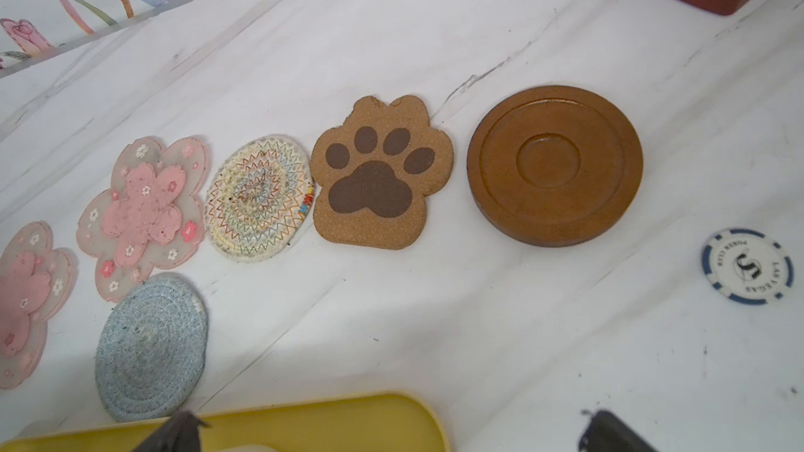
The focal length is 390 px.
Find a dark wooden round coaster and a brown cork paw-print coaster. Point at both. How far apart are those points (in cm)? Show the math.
Dark wooden round coaster: pixel (556, 161), depth ≈ 26.5 cm
Brown cork paw-print coaster: pixel (381, 161), depth ≈ 30.8 cm
Difference in the image plane ≈ 11.9 cm
Depth difference = 30.8 − 26.5 = 4.3 cm
Total distance = √(difference in the image plane² + depth difference²) = √(11.9² + 4.3²) = 12.7 cm
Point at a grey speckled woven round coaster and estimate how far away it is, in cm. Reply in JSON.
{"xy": [154, 335], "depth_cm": 31.5}
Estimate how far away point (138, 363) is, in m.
0.311
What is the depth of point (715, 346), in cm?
21.1
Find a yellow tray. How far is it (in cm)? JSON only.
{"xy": [385, 427], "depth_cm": 24.2}
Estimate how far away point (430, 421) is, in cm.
23.3
